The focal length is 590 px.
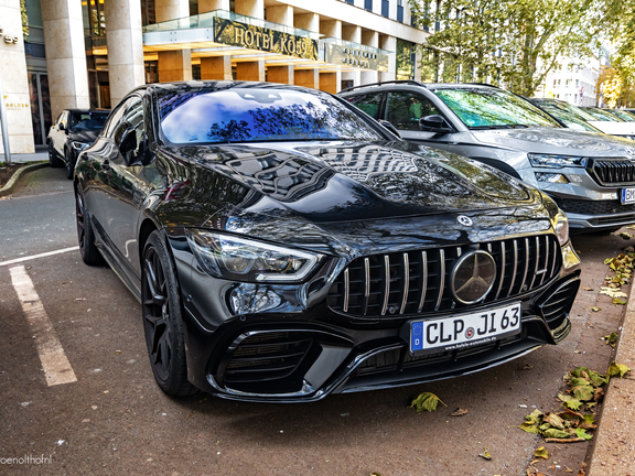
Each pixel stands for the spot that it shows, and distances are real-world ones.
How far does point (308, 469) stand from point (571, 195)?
399 centimetres

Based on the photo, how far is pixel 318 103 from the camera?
14.3 feet

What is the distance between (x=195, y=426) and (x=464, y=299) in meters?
1.33

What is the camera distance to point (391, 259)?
234 centimetres

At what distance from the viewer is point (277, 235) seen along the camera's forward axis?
2.32 meters

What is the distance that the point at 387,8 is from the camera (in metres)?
37.1

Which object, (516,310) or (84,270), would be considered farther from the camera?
(84,270)

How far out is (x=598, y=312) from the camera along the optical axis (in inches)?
168

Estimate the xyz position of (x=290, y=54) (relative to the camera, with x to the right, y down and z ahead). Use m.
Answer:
(-1.26, -8.59, 27.54)

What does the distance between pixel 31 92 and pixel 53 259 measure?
60.2 ft

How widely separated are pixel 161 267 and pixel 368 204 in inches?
39.6

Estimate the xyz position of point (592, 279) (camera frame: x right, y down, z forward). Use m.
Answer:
(2.42, 0.36, 5.13)

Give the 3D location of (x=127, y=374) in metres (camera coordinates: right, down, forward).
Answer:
(-1.03, 0.74, 3.22)

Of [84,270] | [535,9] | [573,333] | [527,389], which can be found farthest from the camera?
[535,9]

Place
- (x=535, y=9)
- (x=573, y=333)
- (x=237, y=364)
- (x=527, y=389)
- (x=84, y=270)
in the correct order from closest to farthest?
(x=237, y=364) → (x=527, y=389) → (x=573, y=333) → (x=84, y=270) → (x=535, y=9)

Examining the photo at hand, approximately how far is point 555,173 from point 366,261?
3709 mm

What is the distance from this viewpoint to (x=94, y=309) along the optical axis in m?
4.25

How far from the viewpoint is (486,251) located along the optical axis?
2504 mm

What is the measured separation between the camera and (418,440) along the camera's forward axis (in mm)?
2565

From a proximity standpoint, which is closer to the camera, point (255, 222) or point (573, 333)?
point (255, 222)

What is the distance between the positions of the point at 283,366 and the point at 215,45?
22995 millimetres

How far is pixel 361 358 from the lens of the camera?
7.61 feet

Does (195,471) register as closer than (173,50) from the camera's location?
Yes
